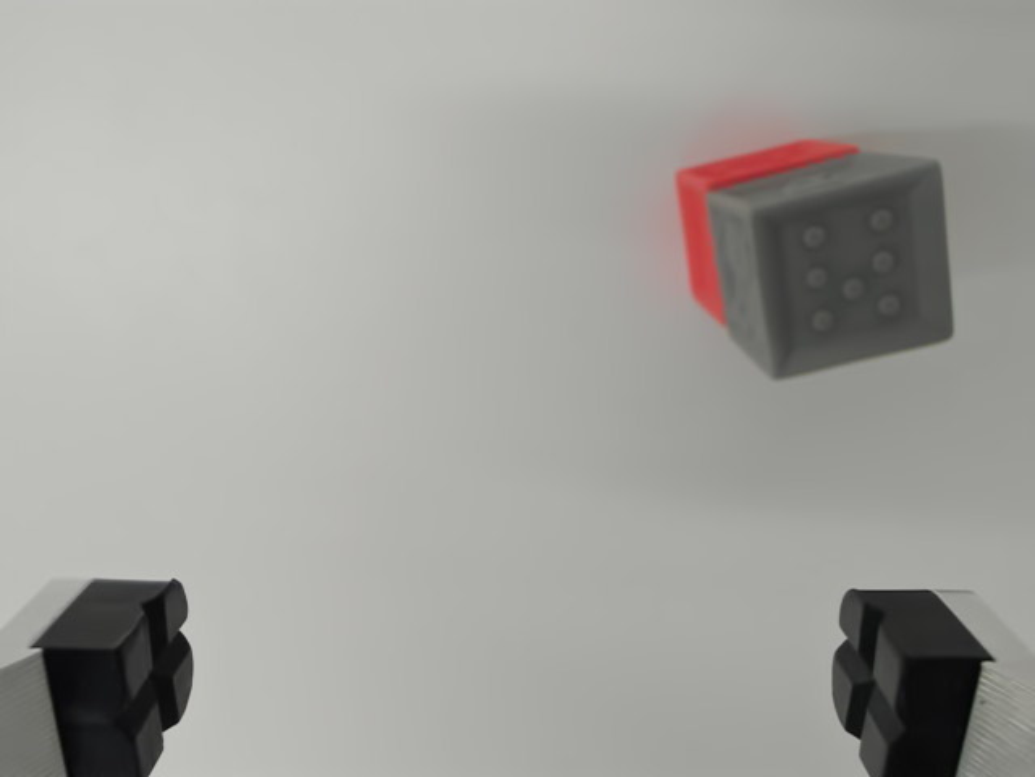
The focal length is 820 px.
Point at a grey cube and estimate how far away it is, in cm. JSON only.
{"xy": [832, 250], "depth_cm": 24.3}
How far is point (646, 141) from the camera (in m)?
0.33
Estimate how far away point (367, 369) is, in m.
0.36
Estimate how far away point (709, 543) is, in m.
0.38
